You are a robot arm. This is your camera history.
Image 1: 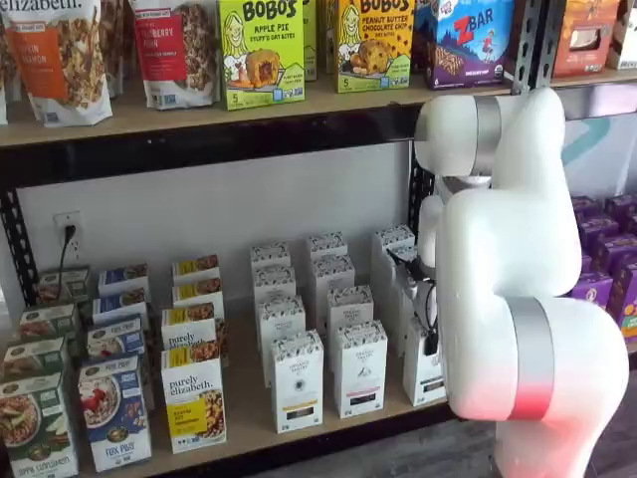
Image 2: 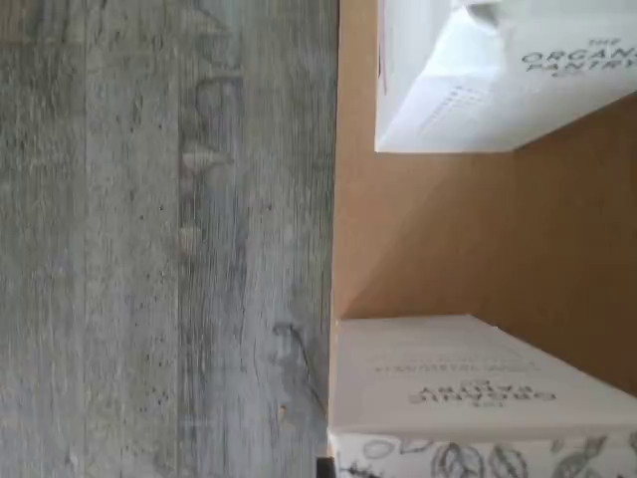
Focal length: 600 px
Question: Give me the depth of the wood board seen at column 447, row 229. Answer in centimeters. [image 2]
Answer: 29.3

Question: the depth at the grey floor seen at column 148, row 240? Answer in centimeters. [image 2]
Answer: 36.1

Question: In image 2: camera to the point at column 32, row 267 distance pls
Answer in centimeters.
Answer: 36.0

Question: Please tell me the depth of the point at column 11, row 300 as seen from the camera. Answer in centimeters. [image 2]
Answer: 36.0

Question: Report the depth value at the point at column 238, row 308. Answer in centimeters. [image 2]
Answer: 36.3

